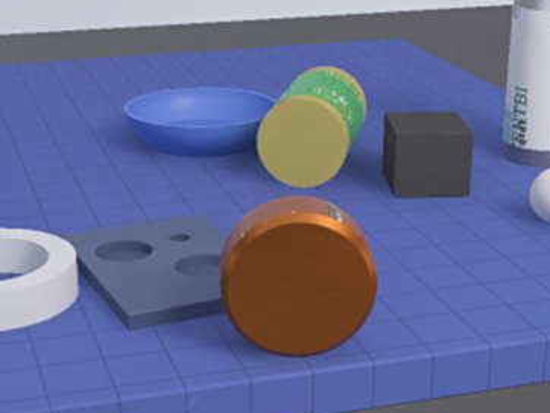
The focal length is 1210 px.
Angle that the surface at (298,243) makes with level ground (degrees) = 90
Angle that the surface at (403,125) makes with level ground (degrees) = 1
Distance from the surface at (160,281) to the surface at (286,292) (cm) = 12
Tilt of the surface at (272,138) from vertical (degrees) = 0
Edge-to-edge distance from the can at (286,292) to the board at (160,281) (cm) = 3
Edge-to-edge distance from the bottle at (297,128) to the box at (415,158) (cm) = 2
